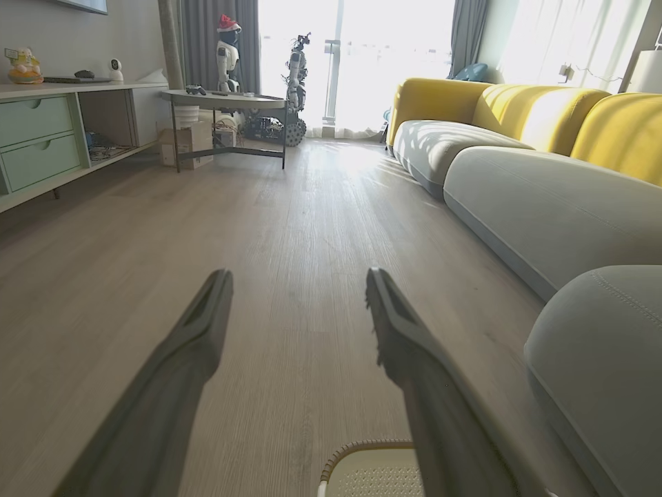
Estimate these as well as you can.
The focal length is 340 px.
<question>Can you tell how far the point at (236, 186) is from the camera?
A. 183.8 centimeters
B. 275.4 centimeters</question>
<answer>A. 183.8 centimeters</answer>
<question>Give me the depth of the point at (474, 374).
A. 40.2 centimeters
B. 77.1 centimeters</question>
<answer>B. 77.1 centimeters</answer>
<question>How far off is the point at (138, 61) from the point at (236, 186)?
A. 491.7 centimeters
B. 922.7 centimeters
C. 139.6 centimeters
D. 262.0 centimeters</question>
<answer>C. 139.6 centimeters</answer>
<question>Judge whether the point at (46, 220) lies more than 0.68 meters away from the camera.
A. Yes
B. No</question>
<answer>A. Yes</answer>
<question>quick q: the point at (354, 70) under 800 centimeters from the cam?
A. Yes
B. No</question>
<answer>A. Yes</answer>
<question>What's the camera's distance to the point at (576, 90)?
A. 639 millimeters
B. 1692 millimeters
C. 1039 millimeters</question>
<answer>B. 1692 millimeters</answer>
